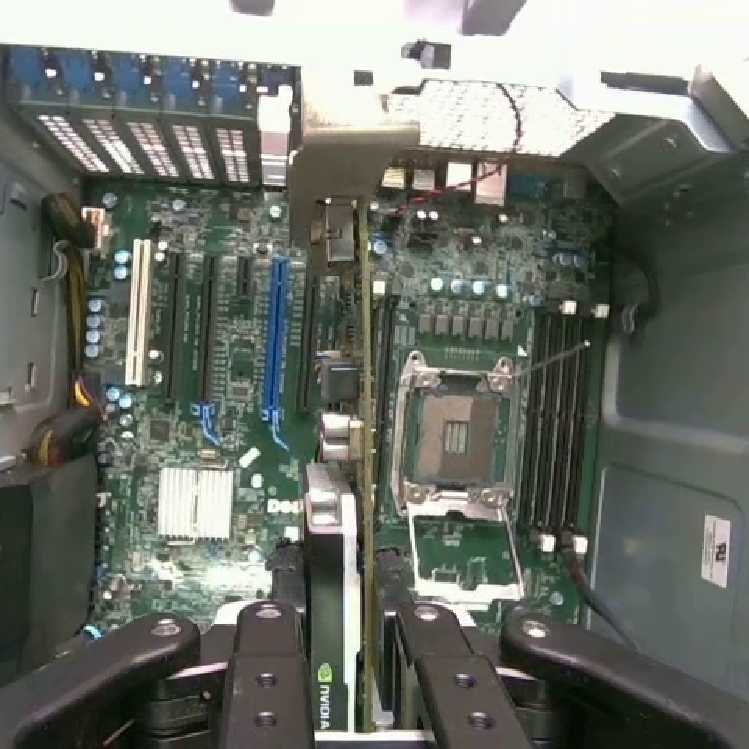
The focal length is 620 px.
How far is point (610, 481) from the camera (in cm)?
37.1
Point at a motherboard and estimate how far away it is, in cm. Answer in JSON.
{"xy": [212, 326], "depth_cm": 37.3}
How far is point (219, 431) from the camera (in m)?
0.38
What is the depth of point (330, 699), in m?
0.13
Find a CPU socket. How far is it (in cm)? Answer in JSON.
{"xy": [445, 467], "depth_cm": 38.0}
